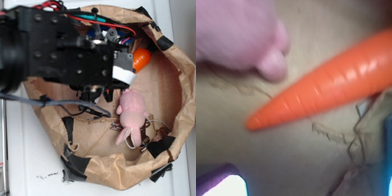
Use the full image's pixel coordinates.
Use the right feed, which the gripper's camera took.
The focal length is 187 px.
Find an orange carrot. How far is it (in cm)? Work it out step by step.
Location: (341, 85)
Edge pixels: (322, 64), (342, 105)
Span in the image = √((342 - 322)² + (105 - 64)²) = 46 px
Physical span ≈ 2.3 cm
Depth = focal length · physical span / span in the image = 187 · 2.3 / 46 = 9.3 cm
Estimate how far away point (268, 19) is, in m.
0.074
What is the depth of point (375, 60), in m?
0.088
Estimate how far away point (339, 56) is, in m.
0.090
